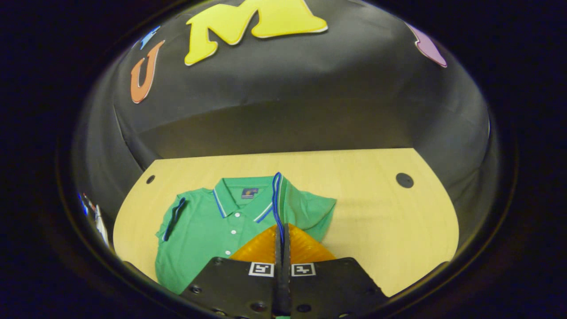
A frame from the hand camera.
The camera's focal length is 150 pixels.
3D dist point (371, 194) to point (256, 59) (cm) = 40.1
3D dist point (269, 127) to point (362, 123) (cm) = 23.2
3D dist point (215, 130) to point (259, 214) (cm) = 27.8
camera depth of point (259, 214) (cm) = 25.0
larger camera distance point (269, 127) or point (371, 194) = point (269, 127)
nearer of point (256, 59) and point (215, 130) = point (256, 59)
